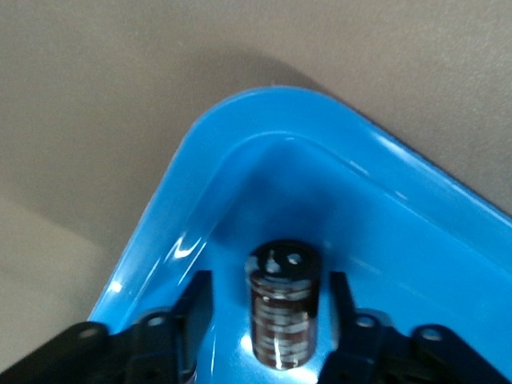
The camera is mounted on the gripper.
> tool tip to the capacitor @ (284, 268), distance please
approx 3.7 centimetres
